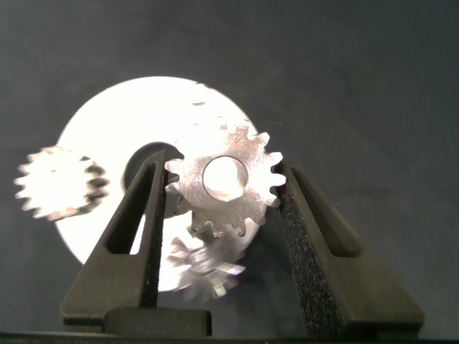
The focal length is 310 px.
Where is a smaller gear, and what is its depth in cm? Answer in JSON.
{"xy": [223, 183], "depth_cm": 10.6}
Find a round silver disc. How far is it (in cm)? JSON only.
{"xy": [119, 114], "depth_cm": 21.4}
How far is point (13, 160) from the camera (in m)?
0.216
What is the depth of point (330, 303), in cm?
7.2
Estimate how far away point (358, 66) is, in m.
0.216
